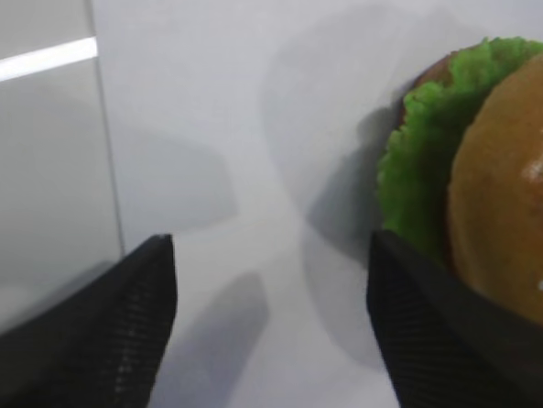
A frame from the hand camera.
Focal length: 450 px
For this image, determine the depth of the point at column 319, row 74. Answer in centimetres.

15.5 centimetres

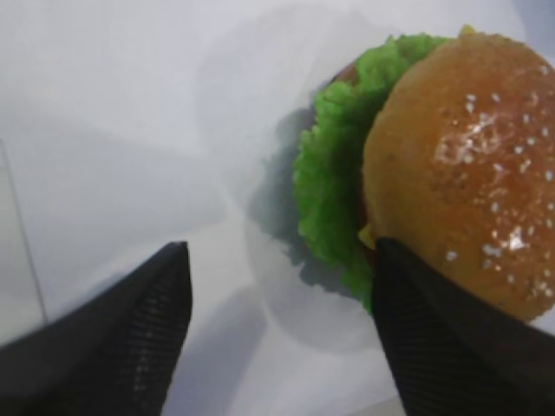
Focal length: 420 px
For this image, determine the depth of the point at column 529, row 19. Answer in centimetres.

22.4 centimetres

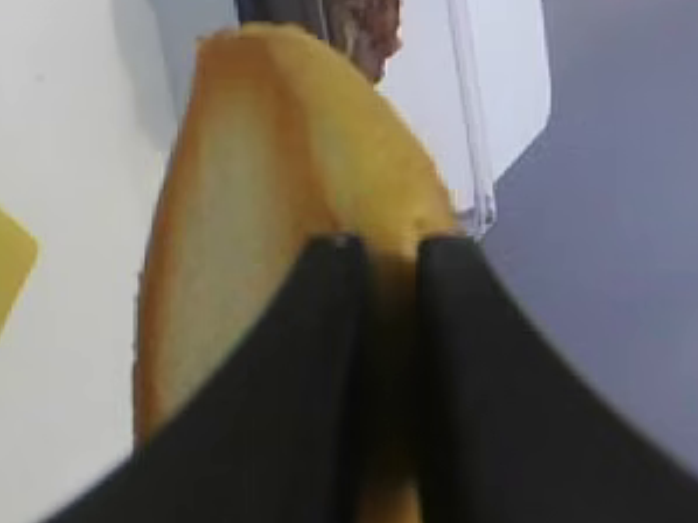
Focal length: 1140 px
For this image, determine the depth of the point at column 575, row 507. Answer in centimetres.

7.1 centimetres

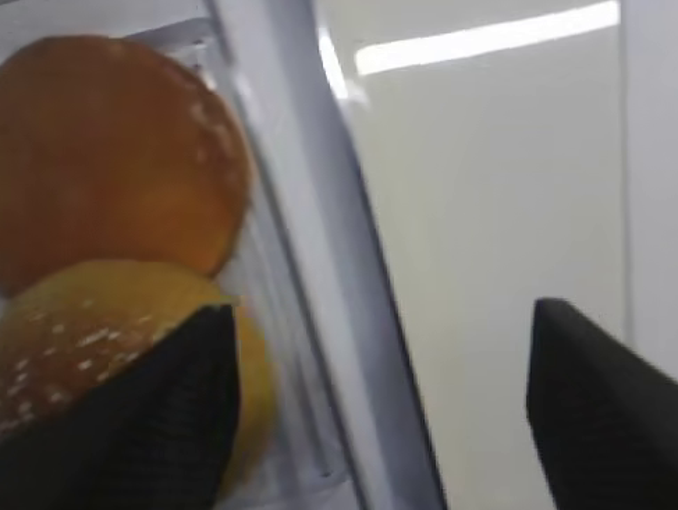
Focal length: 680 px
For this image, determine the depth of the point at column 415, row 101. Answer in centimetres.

23.6 centimetres

